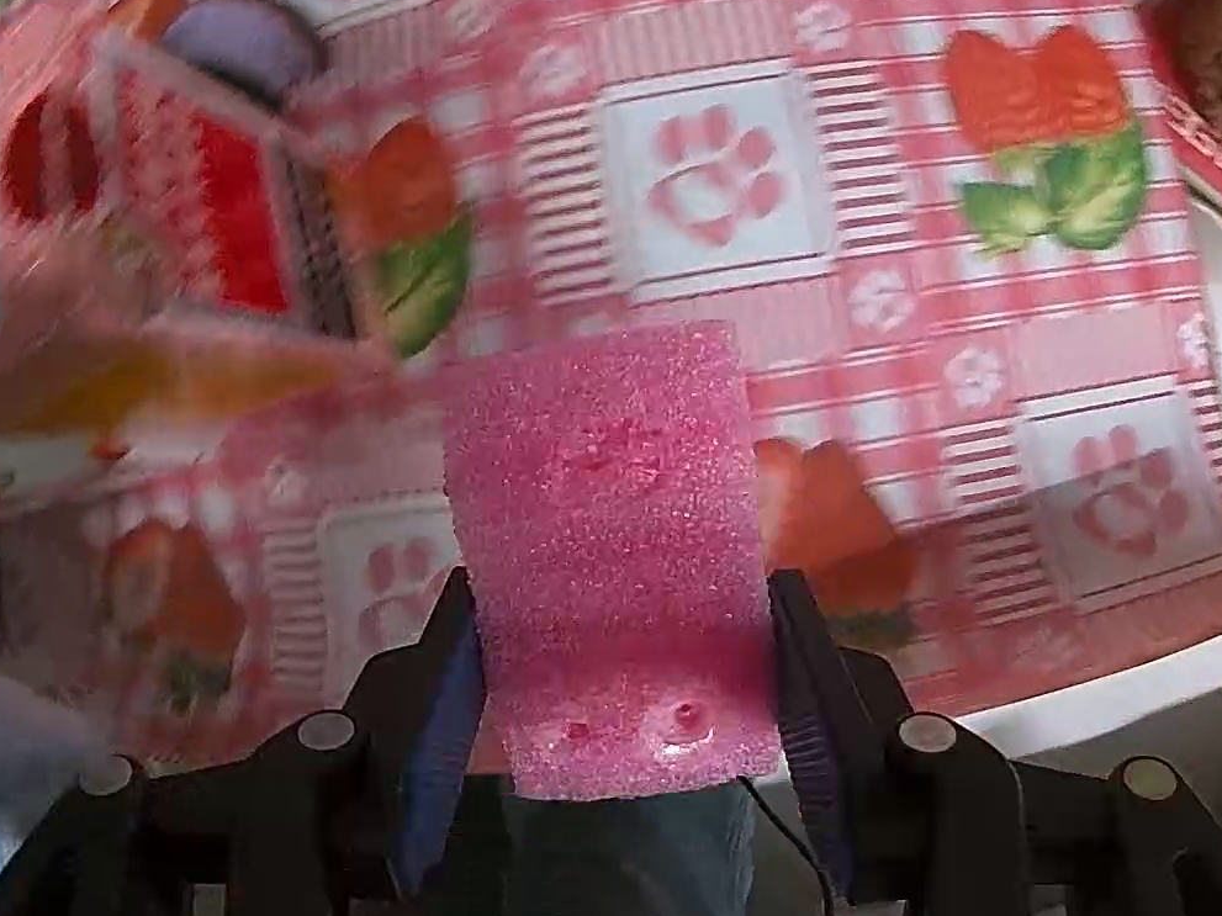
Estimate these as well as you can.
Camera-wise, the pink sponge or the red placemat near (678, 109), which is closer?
The pink sponge.
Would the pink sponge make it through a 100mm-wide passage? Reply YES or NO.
YES.
